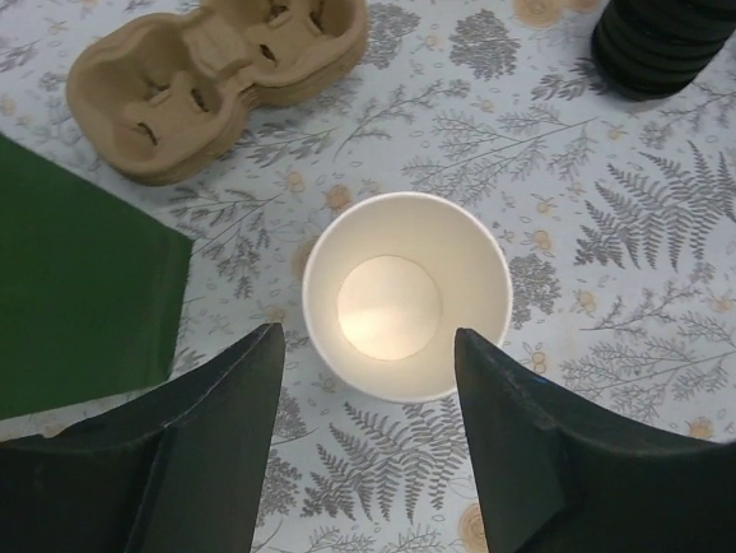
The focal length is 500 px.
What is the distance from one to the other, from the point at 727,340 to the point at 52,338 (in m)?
0.460

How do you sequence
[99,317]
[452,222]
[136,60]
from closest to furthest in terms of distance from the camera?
1. [452,222]
2. [99,317]
3. [136,60]

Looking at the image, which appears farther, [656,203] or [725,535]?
[656,203]

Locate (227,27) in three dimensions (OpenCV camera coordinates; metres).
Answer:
(-0.099, -0.175, 0.350)

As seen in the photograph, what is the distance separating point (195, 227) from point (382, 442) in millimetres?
222

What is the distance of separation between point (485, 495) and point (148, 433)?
75 millimetres

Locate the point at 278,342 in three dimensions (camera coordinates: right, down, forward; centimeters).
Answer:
(-2.7, 1.9, 14.8)

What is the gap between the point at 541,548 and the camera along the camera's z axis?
0.074m

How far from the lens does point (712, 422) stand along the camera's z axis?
0.381 m

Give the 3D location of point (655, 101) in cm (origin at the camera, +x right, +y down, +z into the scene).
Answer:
(24.1, -14.7, 41.3)

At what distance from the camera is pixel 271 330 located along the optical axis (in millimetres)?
140

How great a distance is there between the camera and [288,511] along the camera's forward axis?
0.371 metres

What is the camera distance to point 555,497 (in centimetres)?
6.8

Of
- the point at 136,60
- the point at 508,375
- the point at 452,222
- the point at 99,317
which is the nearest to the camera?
the point at 508,375

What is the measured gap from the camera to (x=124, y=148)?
344 millimetres

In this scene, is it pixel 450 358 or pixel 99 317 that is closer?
pixel 450 358

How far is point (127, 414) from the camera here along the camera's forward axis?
0.082 meters

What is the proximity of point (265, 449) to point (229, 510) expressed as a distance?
0.032 meters

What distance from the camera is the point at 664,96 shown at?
39.1 centimetres

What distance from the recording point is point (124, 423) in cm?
7.7

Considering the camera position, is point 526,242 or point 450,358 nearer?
point 450,358

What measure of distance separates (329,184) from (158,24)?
6.44 inches

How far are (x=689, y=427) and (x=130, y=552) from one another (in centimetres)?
43.1
